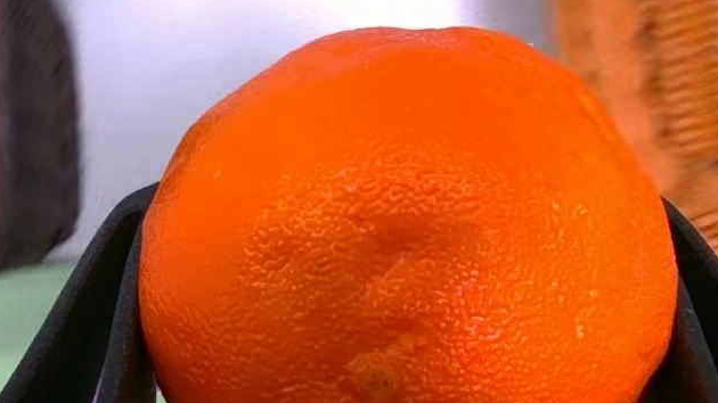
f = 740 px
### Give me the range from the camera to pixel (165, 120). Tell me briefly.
Around 37.0cm.

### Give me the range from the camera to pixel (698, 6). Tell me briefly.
Around 31.2cm.

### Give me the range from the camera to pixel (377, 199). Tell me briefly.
Around 7.7cm.

